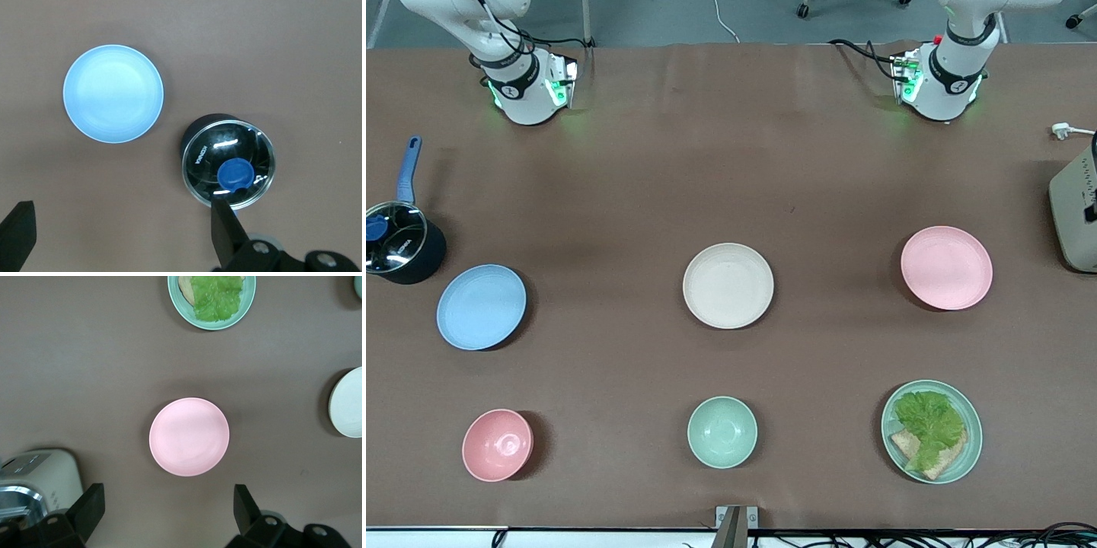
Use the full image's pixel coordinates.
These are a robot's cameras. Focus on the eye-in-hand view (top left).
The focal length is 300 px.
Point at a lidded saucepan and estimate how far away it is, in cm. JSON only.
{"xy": [229, 160], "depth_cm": 50.9}
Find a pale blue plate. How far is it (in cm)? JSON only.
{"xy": [114, 93], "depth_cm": 61.2}
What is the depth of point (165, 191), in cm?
64.0
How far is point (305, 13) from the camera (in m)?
0.592
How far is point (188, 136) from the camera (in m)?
0.574
